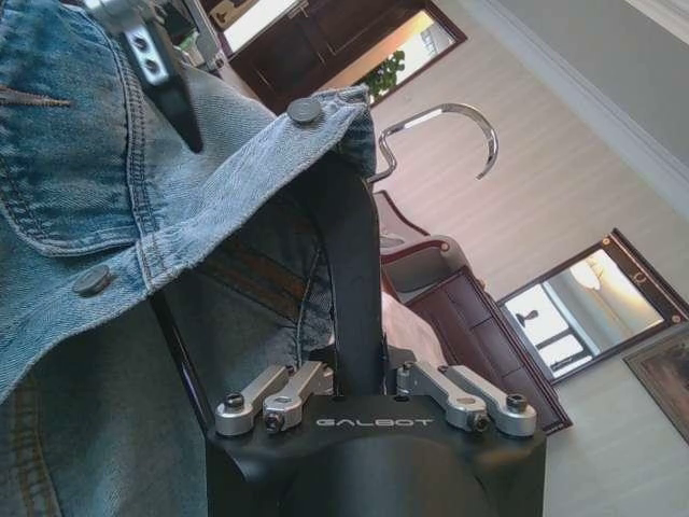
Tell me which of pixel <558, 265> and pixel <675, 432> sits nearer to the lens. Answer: Pixel <675, 432>, I think.
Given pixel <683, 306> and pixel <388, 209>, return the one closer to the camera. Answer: Pixel <683, 306> is nearer the lens.
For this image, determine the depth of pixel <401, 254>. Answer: Its depth is about 2.80 meters.
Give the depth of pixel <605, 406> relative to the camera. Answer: I'd estimate 2.64 meters.
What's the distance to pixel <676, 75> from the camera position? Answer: Looks like 2.36 meters.
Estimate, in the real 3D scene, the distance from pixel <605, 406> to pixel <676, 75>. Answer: Around 2.01 meters, point to point.
